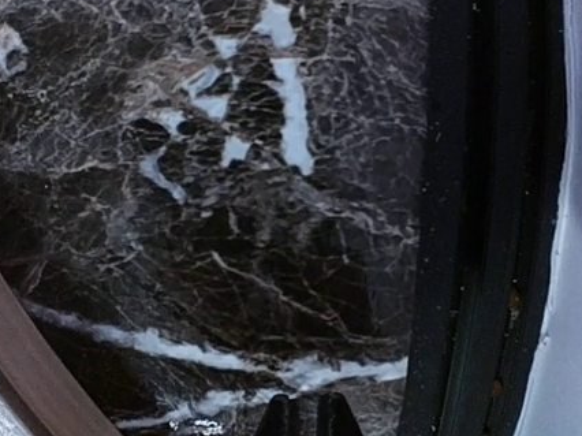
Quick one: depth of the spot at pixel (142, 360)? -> Approx. 11.2 cm.
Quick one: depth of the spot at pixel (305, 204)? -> Approx. 10.7 cm.
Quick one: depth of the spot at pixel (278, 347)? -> Approx. 11.3 cm.
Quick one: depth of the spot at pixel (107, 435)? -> Approx. 10.6 cm.
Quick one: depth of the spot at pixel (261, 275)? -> Approx. 10.9 cm.
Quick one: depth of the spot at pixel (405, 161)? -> Approx. 10.7 cm.
